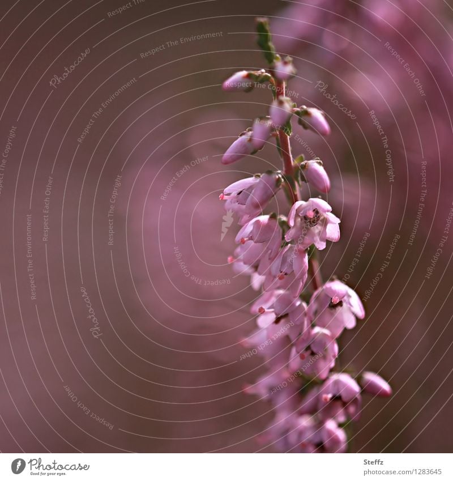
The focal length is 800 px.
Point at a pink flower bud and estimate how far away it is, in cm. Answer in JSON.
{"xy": [239, 149], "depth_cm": 6.0}
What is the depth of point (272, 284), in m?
0.06
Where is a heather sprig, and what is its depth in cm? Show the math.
Pixel: (287, 276)
Endpoints: (257, 21), (318, 450)
Size in pixels = sqrt((318 - 257)**2 + (450 - 21)**2) = 433 px
True size ~ 3.3 cm
Depth = focal length * true size / size in pixels = 800 * 3.3 / 433 = 6.1 cm
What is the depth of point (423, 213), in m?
0.08
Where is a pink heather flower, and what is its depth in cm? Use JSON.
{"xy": [335, 307], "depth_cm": 6.1}
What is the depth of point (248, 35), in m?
0.09
